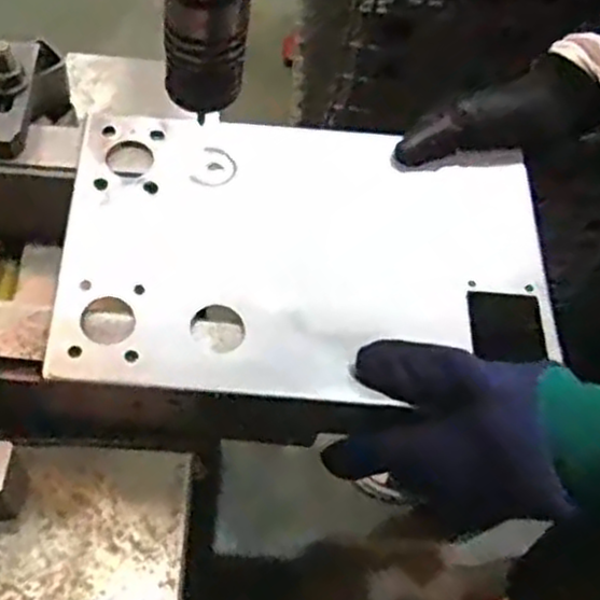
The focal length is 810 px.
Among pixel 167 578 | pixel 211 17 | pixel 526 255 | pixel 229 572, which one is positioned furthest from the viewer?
pixel 229 572

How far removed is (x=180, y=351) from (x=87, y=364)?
0.06m

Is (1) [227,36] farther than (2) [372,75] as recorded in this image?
No

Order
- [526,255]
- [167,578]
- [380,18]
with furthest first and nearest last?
1. [380,18]
2. [526,255]
3. [167,578]

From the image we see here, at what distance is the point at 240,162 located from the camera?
543 mm

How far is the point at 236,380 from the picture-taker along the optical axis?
0.47 m

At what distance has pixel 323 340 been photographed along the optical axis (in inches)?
19.25

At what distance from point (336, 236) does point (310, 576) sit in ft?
2.84

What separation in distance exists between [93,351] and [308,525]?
884 millimetres

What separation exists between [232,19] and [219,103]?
0.04 meters

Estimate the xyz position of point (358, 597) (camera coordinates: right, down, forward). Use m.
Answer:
(0.083, 0.445, 1.257)

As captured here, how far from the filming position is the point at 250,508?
4.161 feet

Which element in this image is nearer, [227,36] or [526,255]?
[227,36]

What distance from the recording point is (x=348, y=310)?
1.637 feet

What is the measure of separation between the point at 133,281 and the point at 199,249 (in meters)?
0.05

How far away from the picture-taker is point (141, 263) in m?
0.49

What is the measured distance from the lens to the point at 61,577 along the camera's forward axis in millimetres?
480

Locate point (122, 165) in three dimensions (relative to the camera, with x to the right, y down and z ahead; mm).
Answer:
(-119, -90, 531)

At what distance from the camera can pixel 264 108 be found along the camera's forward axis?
1831 mm

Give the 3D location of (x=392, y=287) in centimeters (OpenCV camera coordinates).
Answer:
(5.6, -0.8, 51.5)

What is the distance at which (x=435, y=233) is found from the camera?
0.54 meters

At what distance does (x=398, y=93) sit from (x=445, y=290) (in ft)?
1.57

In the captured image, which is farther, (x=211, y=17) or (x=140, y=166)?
(x=140, y=166)
